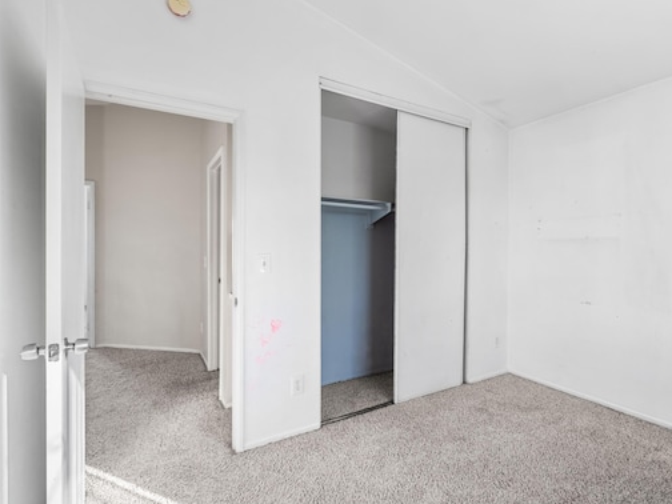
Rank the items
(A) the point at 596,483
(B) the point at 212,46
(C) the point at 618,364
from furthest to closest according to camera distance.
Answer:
(C) the point at 618,364 > (B) the point at 212,46 > (A) the point at 596,483

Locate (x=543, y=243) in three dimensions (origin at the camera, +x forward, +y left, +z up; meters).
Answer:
(3.08, -1.75, 0.07)

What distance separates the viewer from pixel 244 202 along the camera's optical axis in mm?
2231

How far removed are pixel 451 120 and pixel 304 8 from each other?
4.44ft

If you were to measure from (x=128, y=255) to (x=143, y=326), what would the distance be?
0.81m

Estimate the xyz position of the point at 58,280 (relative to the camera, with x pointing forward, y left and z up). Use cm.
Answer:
(123, 83, -9)

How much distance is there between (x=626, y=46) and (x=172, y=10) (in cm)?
254

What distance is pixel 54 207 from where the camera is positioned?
1215 mm

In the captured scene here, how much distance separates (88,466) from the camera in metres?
2.13

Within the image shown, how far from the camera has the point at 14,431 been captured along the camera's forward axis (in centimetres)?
142

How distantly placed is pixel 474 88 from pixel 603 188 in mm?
1218

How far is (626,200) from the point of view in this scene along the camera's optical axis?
2.52 m

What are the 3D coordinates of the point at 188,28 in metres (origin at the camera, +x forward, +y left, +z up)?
(2.07, 0.76, 1.17)

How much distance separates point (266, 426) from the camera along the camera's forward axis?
2.31m

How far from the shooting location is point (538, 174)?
3112 millimetres

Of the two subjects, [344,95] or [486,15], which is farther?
[344,95]

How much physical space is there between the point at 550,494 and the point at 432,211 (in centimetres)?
192

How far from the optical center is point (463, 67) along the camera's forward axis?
2.67 metres

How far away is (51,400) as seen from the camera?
4.02ft

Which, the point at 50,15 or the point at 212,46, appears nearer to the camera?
the point at 50,15

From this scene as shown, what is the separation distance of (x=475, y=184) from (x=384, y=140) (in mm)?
956

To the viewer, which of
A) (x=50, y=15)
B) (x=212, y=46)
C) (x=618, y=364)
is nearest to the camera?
(x=50, y=15)

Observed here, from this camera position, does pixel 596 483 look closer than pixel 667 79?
Yes
